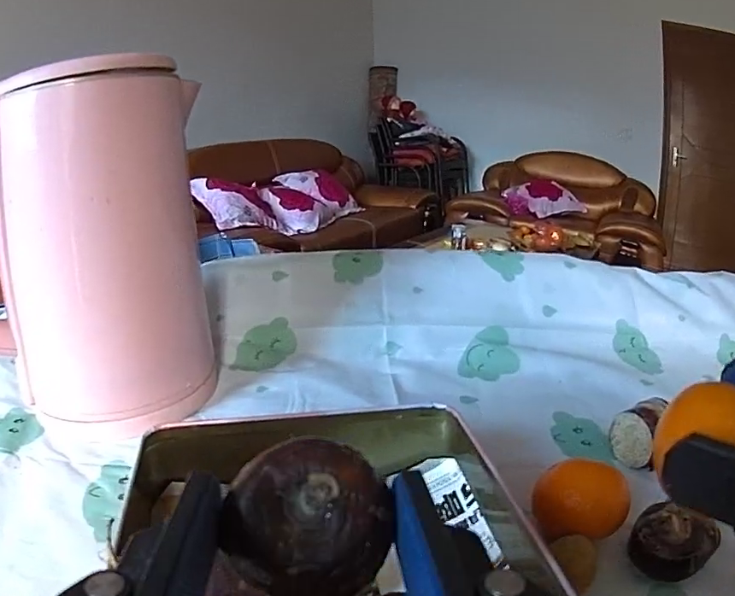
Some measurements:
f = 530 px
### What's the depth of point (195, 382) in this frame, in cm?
32.3 cm

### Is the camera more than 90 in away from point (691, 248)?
yes

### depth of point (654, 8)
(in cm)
333.1 cm

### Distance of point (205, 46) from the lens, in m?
2.887 m

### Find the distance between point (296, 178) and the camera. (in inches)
121.4 in

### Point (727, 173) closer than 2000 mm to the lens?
no

